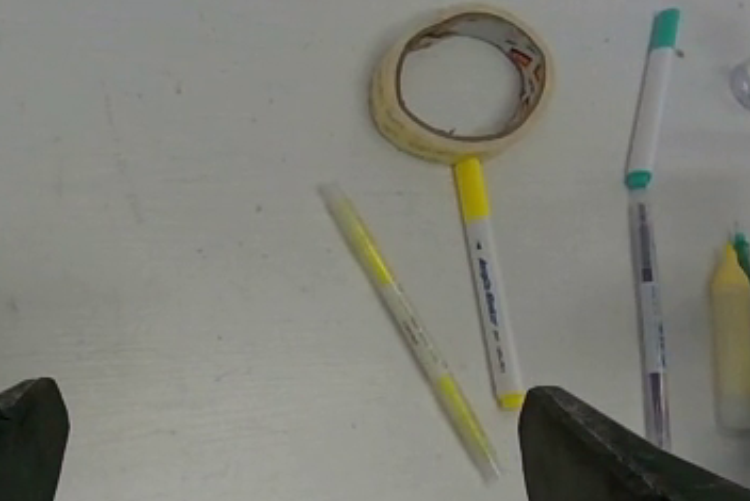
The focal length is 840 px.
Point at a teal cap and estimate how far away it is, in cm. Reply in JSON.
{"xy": [667, 22], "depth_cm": 48.9}
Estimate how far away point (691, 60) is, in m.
0.499
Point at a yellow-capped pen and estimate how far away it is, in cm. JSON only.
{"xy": [474, 203], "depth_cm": 40.5}
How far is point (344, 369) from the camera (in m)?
0.369
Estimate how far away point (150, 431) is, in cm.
33.2
